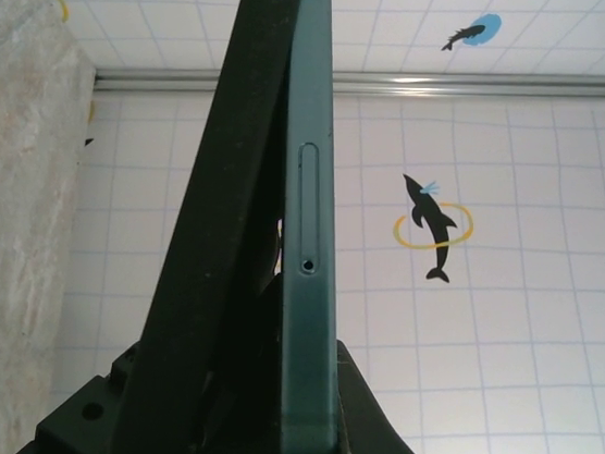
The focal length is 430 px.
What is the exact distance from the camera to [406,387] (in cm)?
65.5

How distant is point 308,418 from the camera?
0.202ft

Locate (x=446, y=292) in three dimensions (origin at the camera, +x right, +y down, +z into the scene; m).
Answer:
(0.232, 0.105, 0.691)

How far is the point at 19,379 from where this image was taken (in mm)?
490

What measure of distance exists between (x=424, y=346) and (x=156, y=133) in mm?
566

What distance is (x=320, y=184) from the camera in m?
0.07

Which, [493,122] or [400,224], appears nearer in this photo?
[400,224]

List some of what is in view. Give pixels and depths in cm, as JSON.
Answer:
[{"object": "slim teal phone", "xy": [308, 280], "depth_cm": 6.7}]

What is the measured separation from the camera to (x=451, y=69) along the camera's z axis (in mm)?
735

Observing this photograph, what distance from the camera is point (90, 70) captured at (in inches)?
25.97

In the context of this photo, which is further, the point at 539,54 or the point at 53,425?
the point at 539,54

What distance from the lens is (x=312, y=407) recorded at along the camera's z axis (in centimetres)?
6.2

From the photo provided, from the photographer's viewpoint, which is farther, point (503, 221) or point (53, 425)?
point (503, 221)

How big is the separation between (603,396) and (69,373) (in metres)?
0.82

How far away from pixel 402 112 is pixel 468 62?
13.5 centimetres

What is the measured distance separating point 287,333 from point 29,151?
0.56 meters

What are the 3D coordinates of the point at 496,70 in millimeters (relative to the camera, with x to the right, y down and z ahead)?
(341, -275, 740)

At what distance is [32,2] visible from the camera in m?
0.50
